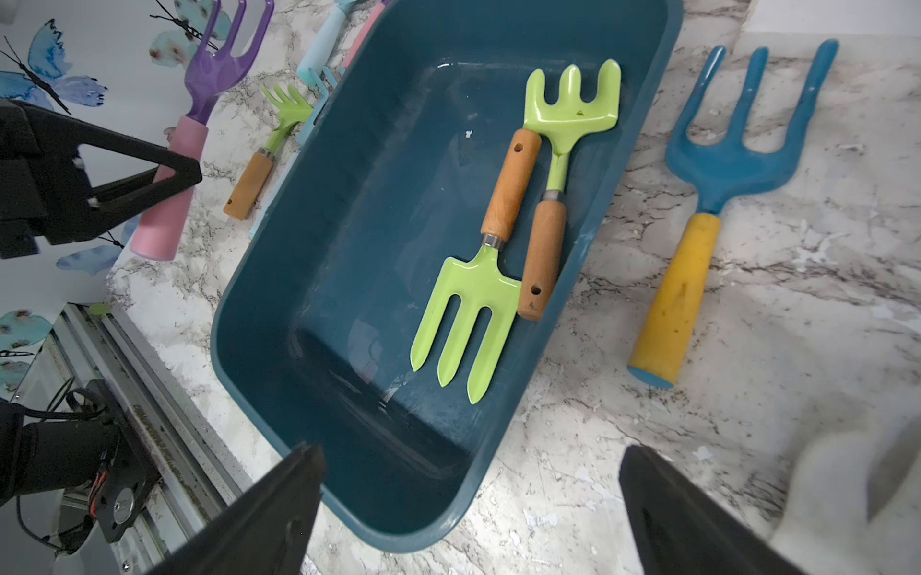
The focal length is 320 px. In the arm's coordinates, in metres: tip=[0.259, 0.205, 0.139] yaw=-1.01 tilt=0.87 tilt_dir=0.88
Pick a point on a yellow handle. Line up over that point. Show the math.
Yellow handle: pixel (678, 299)
Where the gripper would land: (536, 438)
Gap right in the image ~ 0.089 m
Gap up in the image ~ 0.072 m
Image right, in the arm's axes = (cos(yaw), sin(yaw)) = (cos(-1.01), sin(-1.01)) = (0.532, -0.847)
Image up, in the arm's axes = (-sin(yaw), cos(yaw)) = (0.847, 0.532)
Move = gap right * image right + gap up * image up = 0.089 * (0.532, -0.847) + 0.072 * (0.847, 0.532) = (0.108, -0.037) m
Goal = tip + move = (0.259, 0.205) + (0.108, -0.037) = (0.367, 0.168) m
Length of the move = sqrt(0.108**2 + (-0.037)**2) = 0.114 m
Lined up already (within 0.02 m)? 0.114 >= 0.02, so no
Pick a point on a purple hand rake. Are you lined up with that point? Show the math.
Purple hand rake: pixel (165, 228)
Where the gripper would land: (536, 438)
Gap right in the image ~ -0.235 m
Gap up in the image ~ 0.129 m
Image right, in the arm's axes = (cos(yaw), sin(yaw)) = (cos(-1.01), sin(-1.01)) = (0.532, -0.847)
Image up, in the arm's axes = (-sin(yaw), cos(yaw)) = (0.847, 0.532)
Move = gap right * image right + gap up * image up = -0.235 * (0.532, -0.847) + 0.129 * (0.847, 0.532) = (-0.016, 0.268) m
Goal = tip + move = (0.259, 0.205) + (-0.016, 0.268) = (0.243, 0.473) m
Length of the move = sqrt((-0.016)**2 + 0.268**2) = 0.268 m
Lined up (within 0.02 m)? 0.268 >= 0.02, so no
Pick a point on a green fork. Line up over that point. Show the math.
Green fork: pixel (468, 307)
Where the gripper would land: (536, 438)
Gap right in the image ~ -0.041 m
Gap up in the image ~ 0.084 m
Image right, in the arm's axes = (cos(yaw), sin(yaw)) = (cos(-1.01), sin(-1.01)) = (0.532, -0.847)
Image up, in the arm's axes = (-sin(yaw), cos(yaw)) = (0.847, 0.532)
Move = gap right * image right + gap up * image up = -0.041 * (0.532, -0.847) + 0.084 * (0.847, 0.532) = (0.049, 0.079) m
Goal = tip + move = (0.259, 0.205) + (0.049, 0.079) = (0.308, 0.284) m
Length of the move = sqrt(0.049**2 + 0.079**2) = 0.093 m
Lined up already (within 0.02 m)? 0.093 >= 0.02, so no
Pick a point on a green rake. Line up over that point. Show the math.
Green rake: pixel (574, 99)
Where the gripper would land: (536, 438)
Gap right in the image ~ 0.049 m
Gap up in the image ~ 0.219 m
Image right, in the arm's axes = (cos(yaw), sin(yaw)) = (cos(-1.01), sin(-1.01)) = (0.532, -0.847)
Image up, in the arm's axes = (-sin(yaw), cos(yaw)) = (0.847, 0.532)
Move = gap right * image right + gap up * image up = 0.049 * (0.532, -0.847) + 0.219 * (0.847, 0.532) = (0.212, 0.075) m
Goal = tip + move = (0.259, 0.205) + (0.212, 0.075) = (0.471, 0.280) m
Length of the move = sqrt(0.212**2 + 0.075**2) = 0.225 m
Lined up already (within 0.02 m)? 0.225 >= 0.02, so no
